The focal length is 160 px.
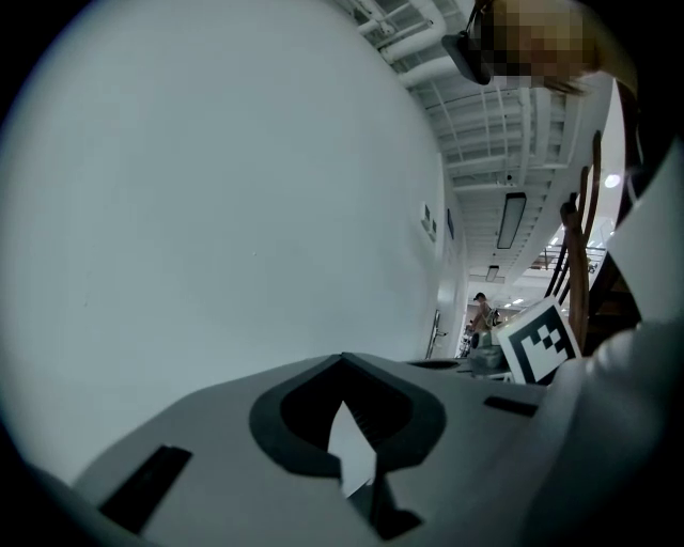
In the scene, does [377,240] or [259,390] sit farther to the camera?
[377,240]

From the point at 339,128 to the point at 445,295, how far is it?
3.662ft

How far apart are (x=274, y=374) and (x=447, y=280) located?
47.64 inches

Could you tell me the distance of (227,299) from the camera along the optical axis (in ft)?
0.497

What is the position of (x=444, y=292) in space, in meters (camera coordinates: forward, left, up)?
(0.939, -0.663, -0.120)

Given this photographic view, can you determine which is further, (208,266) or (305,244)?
(305,244)

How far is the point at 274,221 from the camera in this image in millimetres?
186

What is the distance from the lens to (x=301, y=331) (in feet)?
0.730

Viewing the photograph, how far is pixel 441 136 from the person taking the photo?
1.031 m

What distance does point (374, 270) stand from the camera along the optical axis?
346mm

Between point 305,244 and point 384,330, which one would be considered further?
point 384,330

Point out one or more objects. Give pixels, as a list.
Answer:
- distant person (482,311)

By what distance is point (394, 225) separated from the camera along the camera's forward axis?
1.337ft

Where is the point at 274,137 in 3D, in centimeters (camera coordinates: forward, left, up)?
(16.9, 9.1, 18.4)

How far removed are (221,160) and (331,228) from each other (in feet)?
0.577

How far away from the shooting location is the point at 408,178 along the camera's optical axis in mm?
477

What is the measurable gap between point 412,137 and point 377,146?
37.5cm

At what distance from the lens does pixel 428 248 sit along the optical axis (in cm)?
64.1
